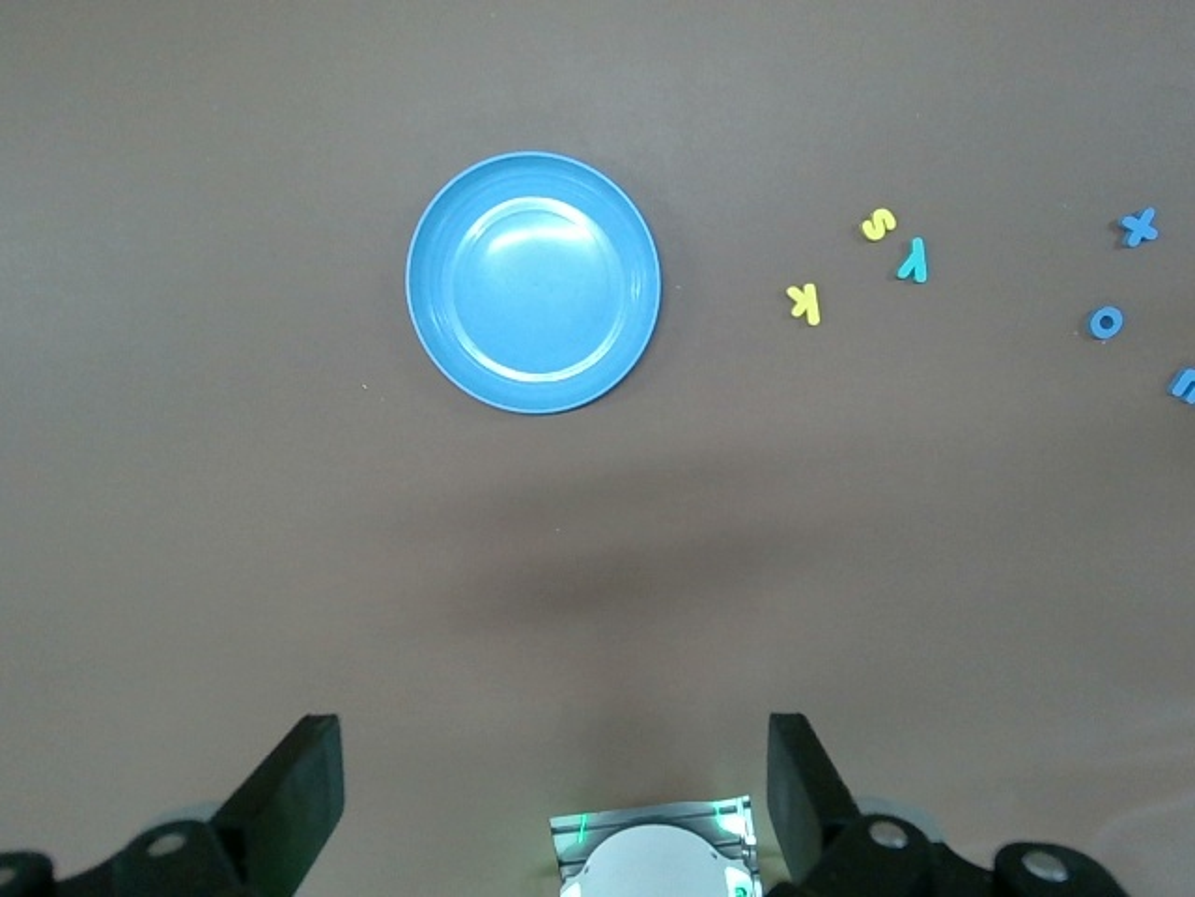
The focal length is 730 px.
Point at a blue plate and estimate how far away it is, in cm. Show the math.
Pixel: (533, 262)
Edges: (534, 152), (534, 412)
Size in pixels = 412 - 152 = 260 px
True size ≈ 19.7 cm
Depth = focal length · true size / size in pixels = 730 · 19.7 / 260 = 55.3 cm
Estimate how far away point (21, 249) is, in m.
0.579
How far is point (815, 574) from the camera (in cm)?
63.2
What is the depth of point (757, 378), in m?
0.595
